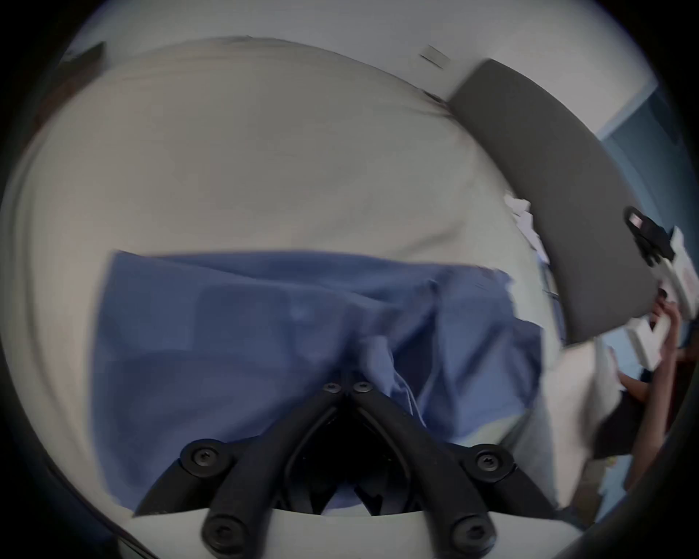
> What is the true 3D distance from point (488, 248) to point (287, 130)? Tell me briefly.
Best guess: 35.7 cm.
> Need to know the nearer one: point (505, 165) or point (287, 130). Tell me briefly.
It looks like point (287, 130) is nearer.
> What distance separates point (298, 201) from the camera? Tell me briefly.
The camera is 17.9 cm from point (298, 201).
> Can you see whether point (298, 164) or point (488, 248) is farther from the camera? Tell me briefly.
Point (488, 248), it's more distant.
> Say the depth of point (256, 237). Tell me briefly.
15.3 cm from the camera.
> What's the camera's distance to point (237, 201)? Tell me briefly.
I'd estimate 15.5 cm.
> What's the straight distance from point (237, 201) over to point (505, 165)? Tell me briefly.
Estimated: 106.6 cm.
